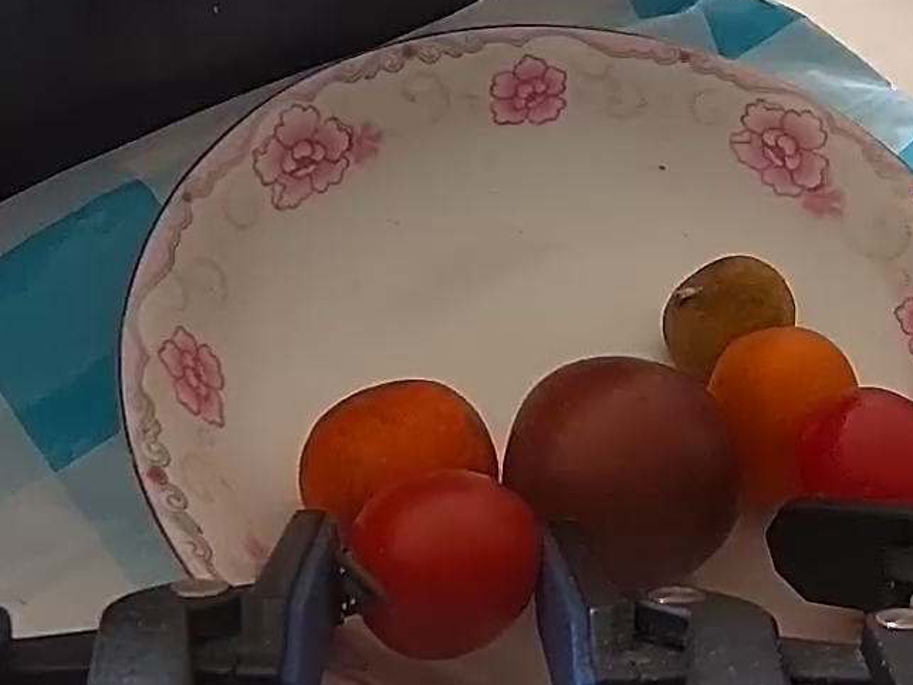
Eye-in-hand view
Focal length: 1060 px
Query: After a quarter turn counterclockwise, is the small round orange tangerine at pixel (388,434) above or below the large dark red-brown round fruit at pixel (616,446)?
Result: below
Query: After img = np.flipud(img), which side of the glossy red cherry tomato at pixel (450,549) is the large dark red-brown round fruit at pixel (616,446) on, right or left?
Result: right
